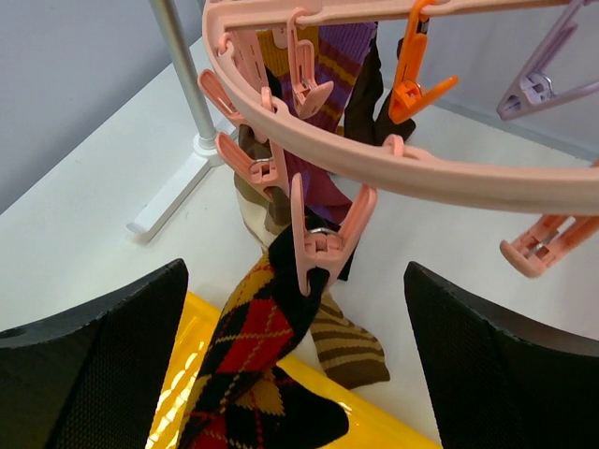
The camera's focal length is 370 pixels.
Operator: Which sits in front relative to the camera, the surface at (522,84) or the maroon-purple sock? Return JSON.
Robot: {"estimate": "surface at (522,84)"}
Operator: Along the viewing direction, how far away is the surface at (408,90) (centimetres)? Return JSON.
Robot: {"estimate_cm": 21.1}
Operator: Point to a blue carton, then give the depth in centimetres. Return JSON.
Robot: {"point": null, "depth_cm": null}
